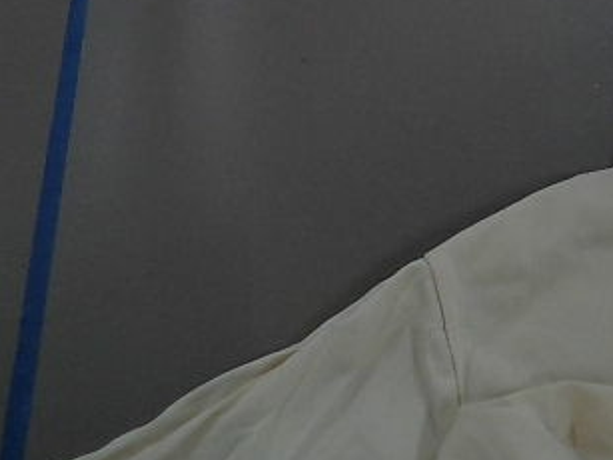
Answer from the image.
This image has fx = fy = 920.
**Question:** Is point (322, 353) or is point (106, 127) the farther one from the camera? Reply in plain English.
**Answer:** Point (106, 127) is farther.

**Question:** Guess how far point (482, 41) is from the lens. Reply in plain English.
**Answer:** Looks like 0.453 m.

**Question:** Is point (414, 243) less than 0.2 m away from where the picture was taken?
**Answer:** No.

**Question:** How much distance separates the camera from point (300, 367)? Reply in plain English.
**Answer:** Somewhere near 0.383 m.

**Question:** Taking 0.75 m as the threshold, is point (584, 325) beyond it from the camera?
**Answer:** No.

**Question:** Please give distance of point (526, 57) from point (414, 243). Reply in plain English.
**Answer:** Just about 0.116 m.

